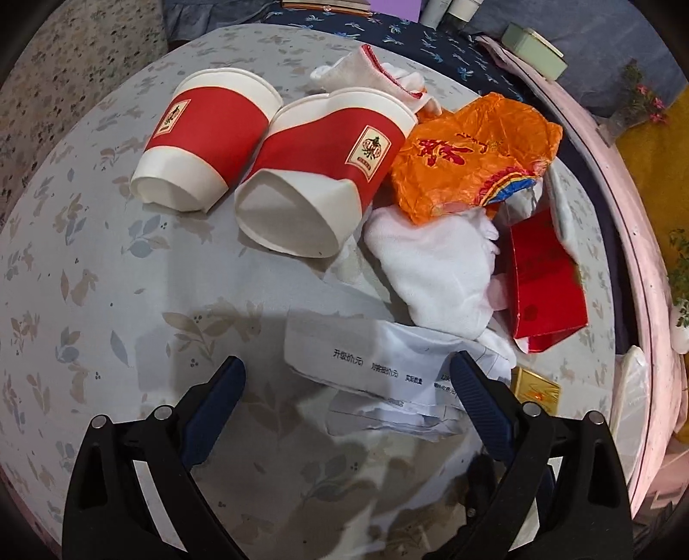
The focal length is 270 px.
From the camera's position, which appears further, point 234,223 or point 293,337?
point 234,223

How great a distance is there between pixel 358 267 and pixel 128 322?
0.425 feet

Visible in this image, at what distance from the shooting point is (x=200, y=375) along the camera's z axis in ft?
0.347

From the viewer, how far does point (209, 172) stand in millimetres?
112

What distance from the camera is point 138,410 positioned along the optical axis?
9.0 cm

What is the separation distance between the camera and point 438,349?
0.111 meters

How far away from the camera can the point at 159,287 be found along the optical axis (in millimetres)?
112

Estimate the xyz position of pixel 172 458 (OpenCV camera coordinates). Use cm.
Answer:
(-4.5, 4.6, 4.5)

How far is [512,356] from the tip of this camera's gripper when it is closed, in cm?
10.4

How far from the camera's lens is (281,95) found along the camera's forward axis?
179 millimetres

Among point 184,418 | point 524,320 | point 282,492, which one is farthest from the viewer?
point 524,320

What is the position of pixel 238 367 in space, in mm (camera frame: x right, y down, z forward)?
(-46, 37, 102)

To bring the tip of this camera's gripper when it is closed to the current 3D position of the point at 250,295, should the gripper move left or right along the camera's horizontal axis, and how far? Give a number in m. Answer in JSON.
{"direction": "left", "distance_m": 0.046}

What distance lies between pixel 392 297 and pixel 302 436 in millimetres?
85

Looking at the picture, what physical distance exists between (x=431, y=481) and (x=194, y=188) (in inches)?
7.77

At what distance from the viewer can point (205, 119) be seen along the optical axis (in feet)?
0.347

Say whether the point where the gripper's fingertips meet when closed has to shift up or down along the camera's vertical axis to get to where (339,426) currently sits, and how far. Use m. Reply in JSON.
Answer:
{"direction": "down", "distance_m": 0.035}

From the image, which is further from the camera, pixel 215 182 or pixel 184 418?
pixel 215 182

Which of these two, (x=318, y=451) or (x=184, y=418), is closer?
(x=184, y=418)

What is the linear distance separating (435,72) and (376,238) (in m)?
0.321

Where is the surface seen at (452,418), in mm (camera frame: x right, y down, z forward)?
(53, 69, 112)

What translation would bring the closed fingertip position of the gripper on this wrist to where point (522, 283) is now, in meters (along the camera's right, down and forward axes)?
(0.118, -0.032, 0.017)

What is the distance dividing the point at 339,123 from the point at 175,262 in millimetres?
108

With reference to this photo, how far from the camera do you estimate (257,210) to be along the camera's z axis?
4.06 inches

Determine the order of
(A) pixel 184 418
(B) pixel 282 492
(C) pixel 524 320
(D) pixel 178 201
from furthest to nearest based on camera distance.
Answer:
1. (C) pixel 524 320
2. (D) pixel 178 201
3. (B) pixel 282 492
4. (A) pixel 184 418

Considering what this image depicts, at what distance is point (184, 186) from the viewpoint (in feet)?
0.339

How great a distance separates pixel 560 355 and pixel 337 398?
0.184 meters
